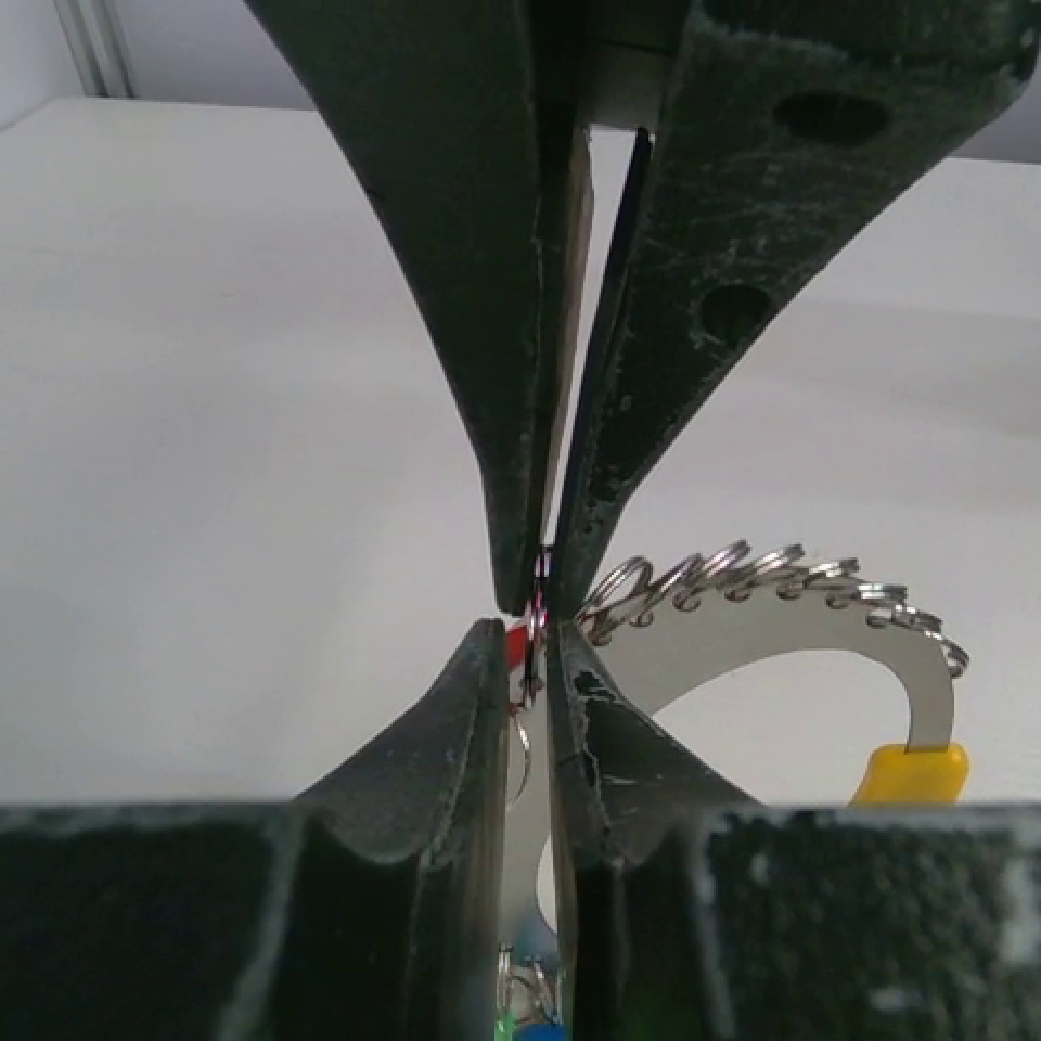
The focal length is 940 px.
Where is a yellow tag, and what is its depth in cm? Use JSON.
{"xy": [911, 779], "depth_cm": 19.2}
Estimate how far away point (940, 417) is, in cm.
40.6
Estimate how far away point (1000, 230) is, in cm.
52.6
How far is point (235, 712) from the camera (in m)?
0.300
